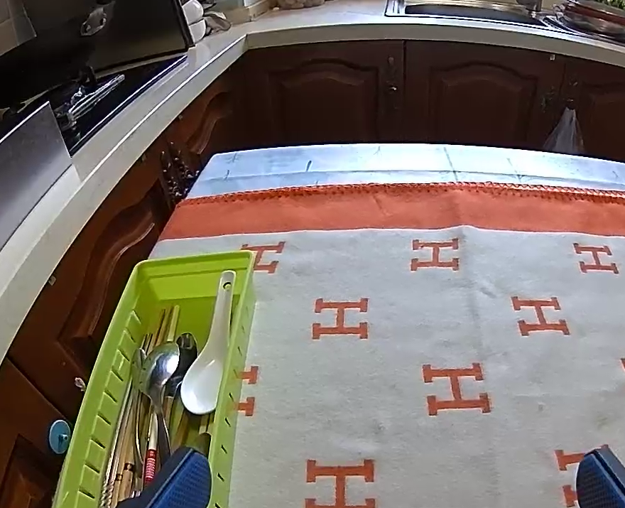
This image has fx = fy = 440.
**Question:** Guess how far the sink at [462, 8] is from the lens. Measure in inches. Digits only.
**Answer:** 42.5

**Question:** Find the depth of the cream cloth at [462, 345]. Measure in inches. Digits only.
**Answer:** 12.9

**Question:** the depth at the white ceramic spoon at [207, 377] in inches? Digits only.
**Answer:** 12.4

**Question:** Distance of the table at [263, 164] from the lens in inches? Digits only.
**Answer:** 23.5

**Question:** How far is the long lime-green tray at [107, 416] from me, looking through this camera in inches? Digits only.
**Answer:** 11.7

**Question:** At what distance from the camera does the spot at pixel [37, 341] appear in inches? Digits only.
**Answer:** 14.8

